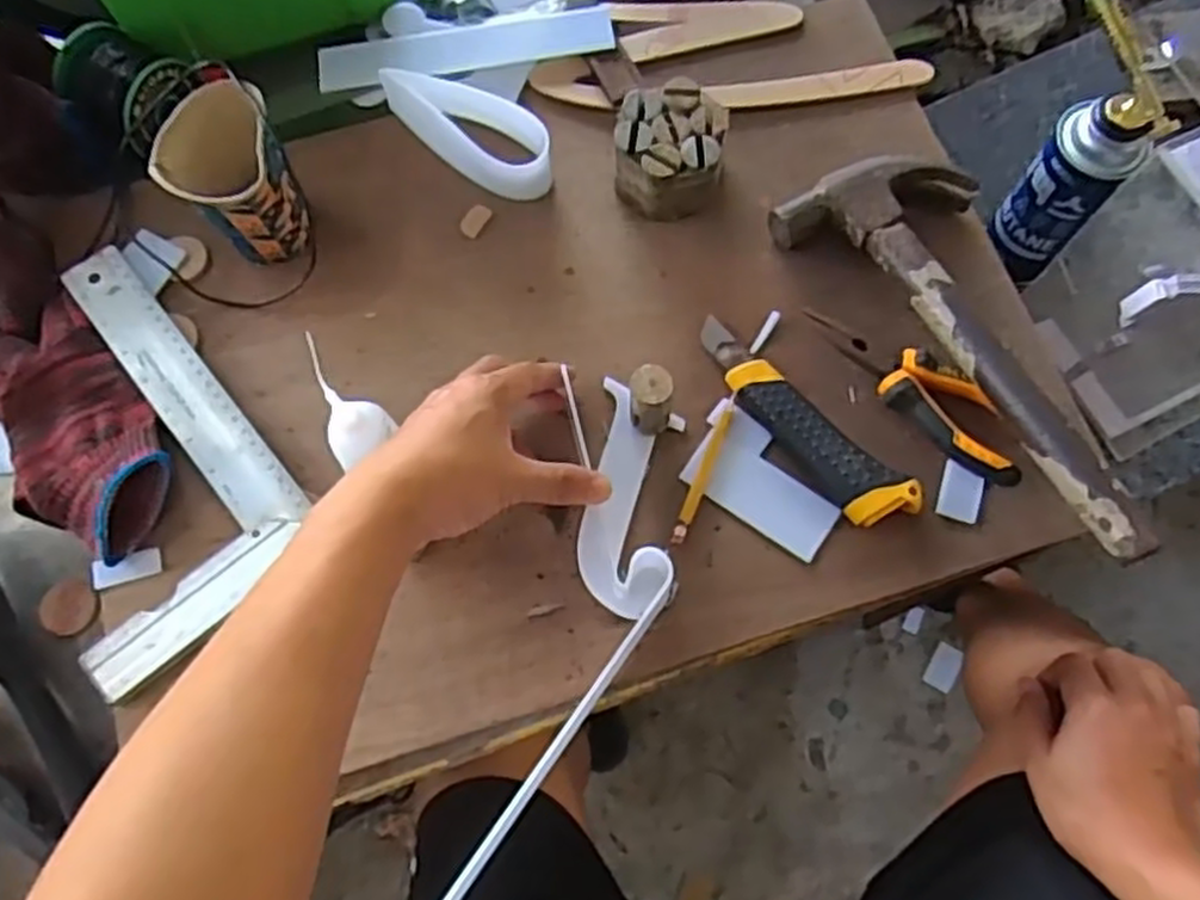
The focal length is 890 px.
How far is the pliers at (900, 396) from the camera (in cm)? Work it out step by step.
Edges: (806, 308), (1017, 483)
Actual span across the view: about 16.6 cm
Span in pixels = sqrt((1017 - 806)^2 + (483 - 308)^2) = 274 px
Distance = focal length * actual span / span in pixels = 890 * 16.6 / 274 = 53.9 cm
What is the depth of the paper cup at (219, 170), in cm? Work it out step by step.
Edges: (204, 83), (280, 263)
Actual span across the view: about 12.2 cm
Span in pixels = sqrt((280 - 204)^2 + (263 - 83)^2) = 195 px
Distance = focal length * actual span / span in pixels = 890 * 12.2 / 195 = 55.7 cm
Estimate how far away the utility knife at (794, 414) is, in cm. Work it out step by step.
Edges: (701, 338), (919, 512)
Actual span across the view: about 17.0 cm
Span in pixels = sqrt((919 - 701)^2 + (512 - 338)^2) = 279 px
Distance = focal length * actual span / span in pixels = 890 * 17.0 / 279 = 54.2 cm
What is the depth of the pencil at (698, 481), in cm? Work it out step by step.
Edges: (731, 398), (676, 546)
Actual span across the view: about 9.6 cm
Span in pixels = sqrt((731 - 676)^2 + (546 - 398)^2) = 158 px
Distance = focal length * actual span / span in pixels = 890 * 9.6 / 158 = 54.1 cm
